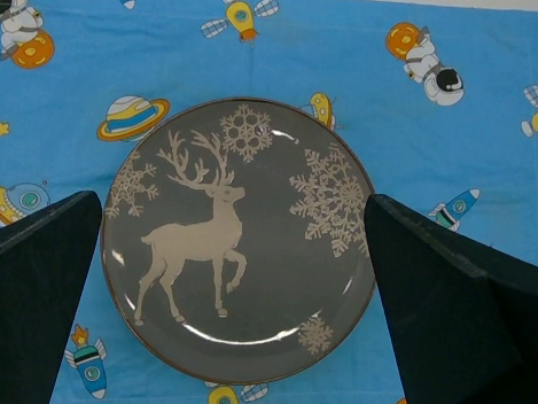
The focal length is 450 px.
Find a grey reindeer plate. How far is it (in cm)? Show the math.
Location: (236, 264)
Opposite edges: (234, 99), (241, 383)
Apparent span = √((241 − 234)² + (383 − 99)²) = 284 px
Real span ≈ 21.2 cm
Depth = focal length × real span / apparent span = 450 × 21.2 / 284 = 33.6 cm
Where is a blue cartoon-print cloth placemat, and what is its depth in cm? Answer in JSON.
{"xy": [32, 68], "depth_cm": 36.1}
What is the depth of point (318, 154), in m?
0.357
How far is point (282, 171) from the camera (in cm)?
35.7
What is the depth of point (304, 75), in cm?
37.9
